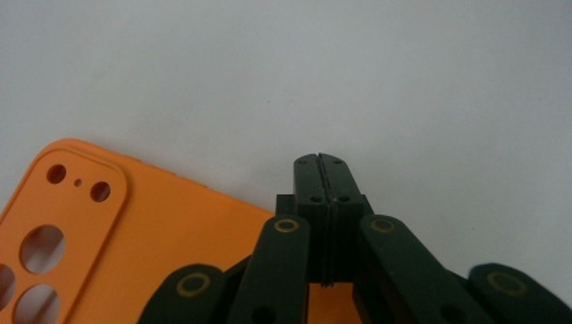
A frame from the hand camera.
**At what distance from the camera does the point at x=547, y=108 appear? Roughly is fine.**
Depth: 12 centimeters.

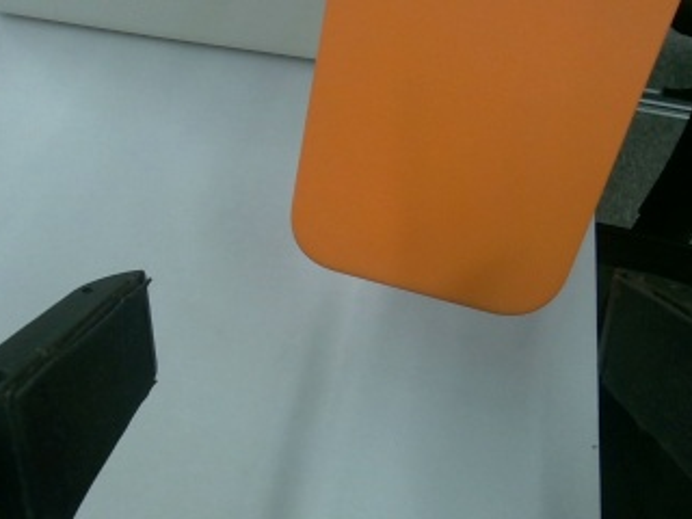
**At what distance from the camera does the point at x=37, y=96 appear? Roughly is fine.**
Depth: 26 centimeters.

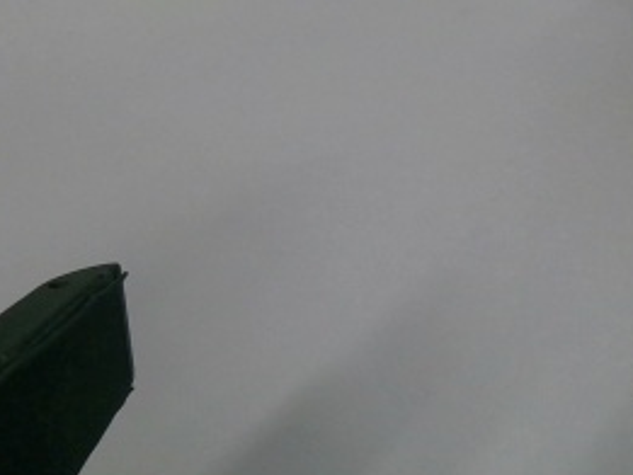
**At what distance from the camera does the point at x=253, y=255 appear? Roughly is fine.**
Depth: 18 centimeters.

